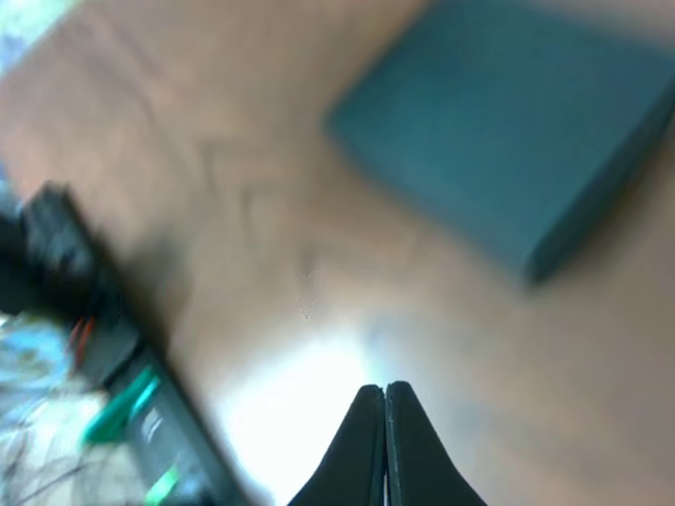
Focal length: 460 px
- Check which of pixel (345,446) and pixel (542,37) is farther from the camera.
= pixel (542,37)
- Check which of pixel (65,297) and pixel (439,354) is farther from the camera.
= pixel (65,297)
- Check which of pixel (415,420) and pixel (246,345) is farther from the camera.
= pixel (246,345)
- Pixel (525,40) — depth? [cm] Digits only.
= 32.1
